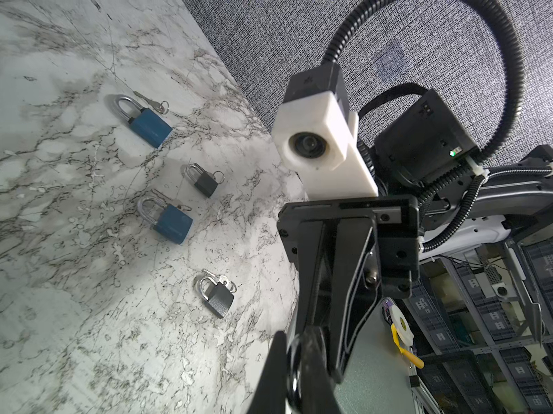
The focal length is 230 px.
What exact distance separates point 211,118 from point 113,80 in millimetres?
165

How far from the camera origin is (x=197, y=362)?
0.812ft

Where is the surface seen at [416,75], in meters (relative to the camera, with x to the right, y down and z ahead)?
(0.347, -0.302, 0.556)

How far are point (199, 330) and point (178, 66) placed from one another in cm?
44.1

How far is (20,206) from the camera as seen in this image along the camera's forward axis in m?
0.204

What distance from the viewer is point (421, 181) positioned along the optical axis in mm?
193

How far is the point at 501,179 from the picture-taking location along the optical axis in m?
0.276

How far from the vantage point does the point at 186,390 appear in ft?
0.748

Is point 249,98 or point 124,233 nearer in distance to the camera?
point 124,233

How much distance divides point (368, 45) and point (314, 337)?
670mm

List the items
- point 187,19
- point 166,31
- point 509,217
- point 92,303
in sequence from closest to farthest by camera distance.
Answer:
point 92,303 → point 509,217 → point 166,31 → point 187,19

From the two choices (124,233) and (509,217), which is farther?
(509,217)

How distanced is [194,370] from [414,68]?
2.318 ft

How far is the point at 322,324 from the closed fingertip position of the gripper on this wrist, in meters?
0.041

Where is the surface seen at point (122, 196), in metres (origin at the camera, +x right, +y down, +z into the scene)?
(-0.169, -0.010, 0.269)

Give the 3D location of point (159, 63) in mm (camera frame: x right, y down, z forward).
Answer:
(-201, -232, 421)

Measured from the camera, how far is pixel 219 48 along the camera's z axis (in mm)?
675

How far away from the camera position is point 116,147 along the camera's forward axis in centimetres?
29.0

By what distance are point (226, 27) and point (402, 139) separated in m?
0.657

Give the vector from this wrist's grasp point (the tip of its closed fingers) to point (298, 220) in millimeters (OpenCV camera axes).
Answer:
(11, -44, 73)

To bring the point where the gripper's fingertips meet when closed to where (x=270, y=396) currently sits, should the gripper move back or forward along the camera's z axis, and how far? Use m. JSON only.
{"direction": "back", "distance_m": 0.036}

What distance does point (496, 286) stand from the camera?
67.0 centimetres

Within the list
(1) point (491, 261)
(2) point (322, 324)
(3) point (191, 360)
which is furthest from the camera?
(1) point (491, 261)

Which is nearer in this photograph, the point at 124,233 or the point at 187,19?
the point at 124,233

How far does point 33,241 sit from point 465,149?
0.345 meters

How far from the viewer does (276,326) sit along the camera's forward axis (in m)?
0.353

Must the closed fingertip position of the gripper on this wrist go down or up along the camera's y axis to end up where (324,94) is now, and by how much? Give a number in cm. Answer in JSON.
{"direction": "up", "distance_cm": 10.2}
